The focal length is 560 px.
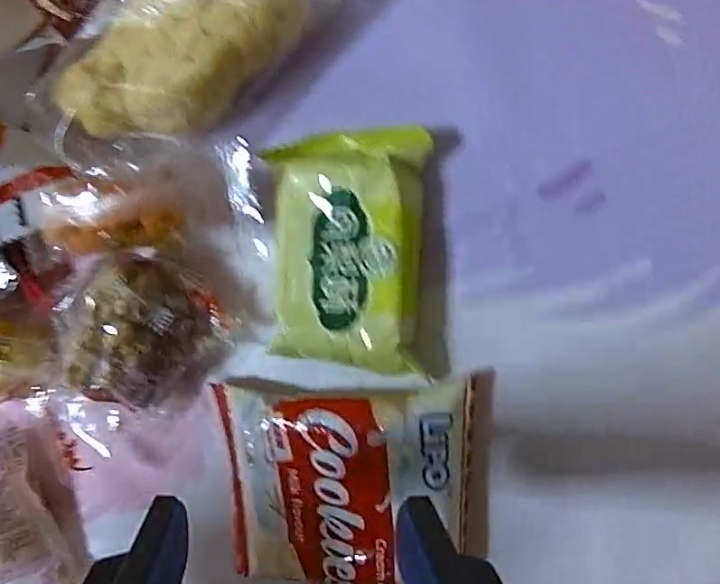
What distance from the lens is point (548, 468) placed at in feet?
0.484

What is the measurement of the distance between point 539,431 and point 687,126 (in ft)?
0.324

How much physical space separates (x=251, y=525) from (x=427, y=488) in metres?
0.065

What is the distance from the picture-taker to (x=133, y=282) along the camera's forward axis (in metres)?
0.162

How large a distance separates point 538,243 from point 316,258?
6.2 centimetres

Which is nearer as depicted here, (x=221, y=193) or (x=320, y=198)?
(x=320, y=198)

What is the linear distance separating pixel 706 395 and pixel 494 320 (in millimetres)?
67

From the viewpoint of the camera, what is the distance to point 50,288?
19.2 cm

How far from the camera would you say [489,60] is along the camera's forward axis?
0.493 ft

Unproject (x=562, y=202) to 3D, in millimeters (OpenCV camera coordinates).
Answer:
(56, -26, 146)

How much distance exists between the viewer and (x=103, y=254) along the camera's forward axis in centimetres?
16.1

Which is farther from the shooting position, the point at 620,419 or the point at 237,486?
the point at 237,486

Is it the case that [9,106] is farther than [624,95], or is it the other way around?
[9,106]

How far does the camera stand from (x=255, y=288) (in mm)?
174

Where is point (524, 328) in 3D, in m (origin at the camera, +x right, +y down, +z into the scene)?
(0.046, 0.009, 0.150)

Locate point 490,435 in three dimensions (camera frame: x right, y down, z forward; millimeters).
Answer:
(38, 40, 153)

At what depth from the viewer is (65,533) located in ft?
0.683

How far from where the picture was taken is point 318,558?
161mm

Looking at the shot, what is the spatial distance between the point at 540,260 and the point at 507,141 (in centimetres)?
3.5

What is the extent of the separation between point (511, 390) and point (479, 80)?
89 mm

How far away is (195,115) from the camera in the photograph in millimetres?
159
